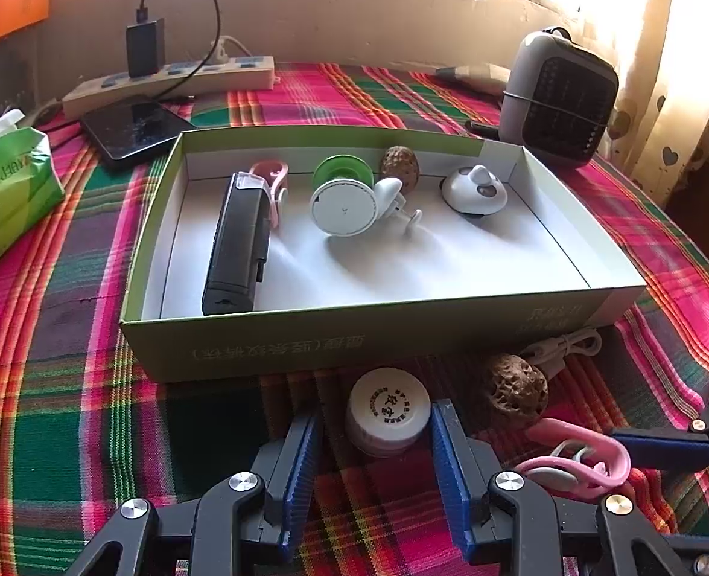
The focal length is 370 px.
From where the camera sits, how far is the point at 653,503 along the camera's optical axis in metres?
0.107

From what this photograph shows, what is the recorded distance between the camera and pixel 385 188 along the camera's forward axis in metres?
0.191

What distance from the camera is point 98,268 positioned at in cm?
15.9

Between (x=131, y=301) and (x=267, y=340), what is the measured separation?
49mm

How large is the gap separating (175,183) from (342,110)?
0.206m

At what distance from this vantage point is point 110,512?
0.088 m

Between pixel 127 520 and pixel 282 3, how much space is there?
59.2cm

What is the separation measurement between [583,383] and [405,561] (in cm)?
11.9

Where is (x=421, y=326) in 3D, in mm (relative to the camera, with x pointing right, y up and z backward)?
(24, -14, -130)

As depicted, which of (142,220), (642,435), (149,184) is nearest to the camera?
(642,435)

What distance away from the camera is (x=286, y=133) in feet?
0.689

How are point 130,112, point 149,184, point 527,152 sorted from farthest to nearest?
point 130,112
point 527,152
point 149,184

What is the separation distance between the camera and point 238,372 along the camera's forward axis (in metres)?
0.127

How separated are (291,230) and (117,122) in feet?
0.743

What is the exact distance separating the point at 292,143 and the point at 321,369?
0.145m

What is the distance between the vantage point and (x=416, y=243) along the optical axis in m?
0.200

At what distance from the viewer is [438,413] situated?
107mm

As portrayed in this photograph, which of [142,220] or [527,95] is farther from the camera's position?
[527,95]

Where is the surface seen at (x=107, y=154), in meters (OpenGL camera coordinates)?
(-0.186, 0.103, -0.222)

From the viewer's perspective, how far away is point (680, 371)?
167mm

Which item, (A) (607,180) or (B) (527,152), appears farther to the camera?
(A) (607,180)

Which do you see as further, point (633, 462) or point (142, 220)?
point (142, 220)

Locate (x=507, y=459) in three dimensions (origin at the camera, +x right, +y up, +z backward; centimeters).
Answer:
(5.8, -6.5, -12.2)
